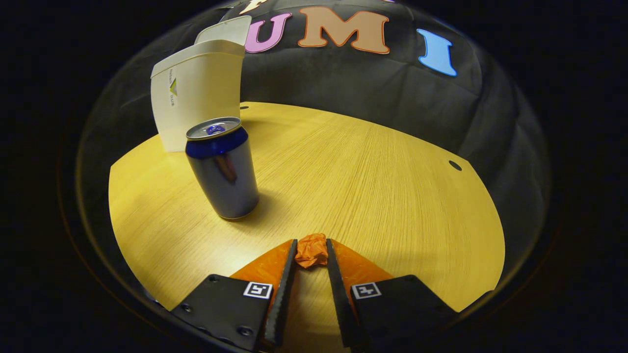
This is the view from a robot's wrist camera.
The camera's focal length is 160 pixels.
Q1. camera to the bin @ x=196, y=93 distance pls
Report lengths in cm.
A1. About 19.2 cm from the camera.

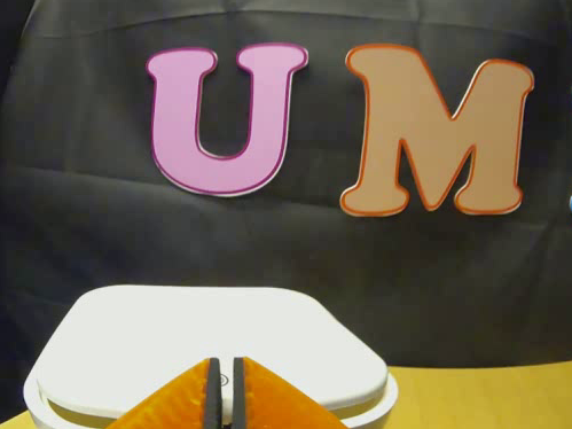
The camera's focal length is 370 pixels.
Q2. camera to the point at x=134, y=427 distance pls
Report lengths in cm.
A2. About 8.8 cm from the camera.

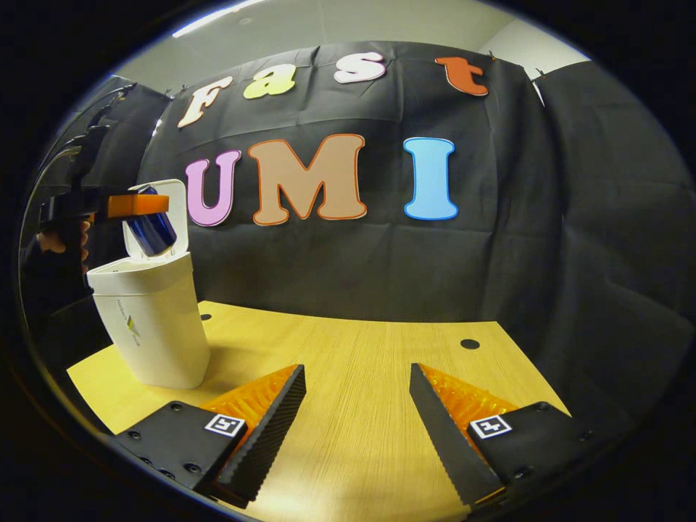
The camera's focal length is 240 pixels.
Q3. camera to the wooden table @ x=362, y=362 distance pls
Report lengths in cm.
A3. About 48.5 cm from the camera.

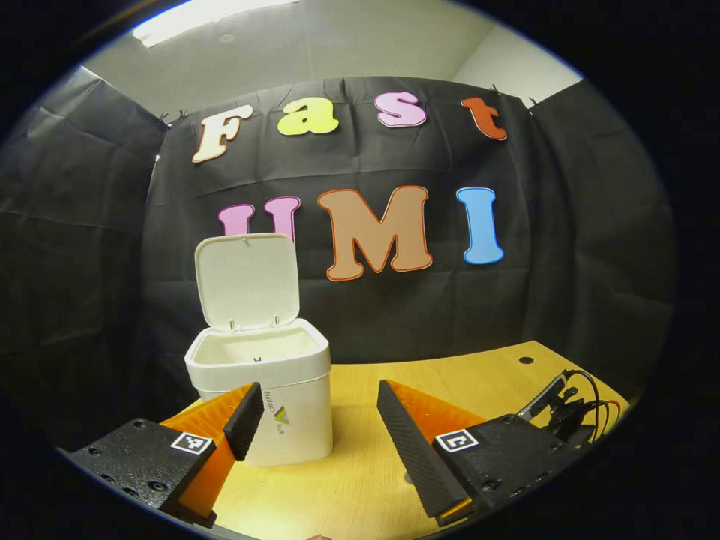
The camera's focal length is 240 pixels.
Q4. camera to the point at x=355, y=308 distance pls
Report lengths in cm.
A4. About 73.1 cm from the camera.

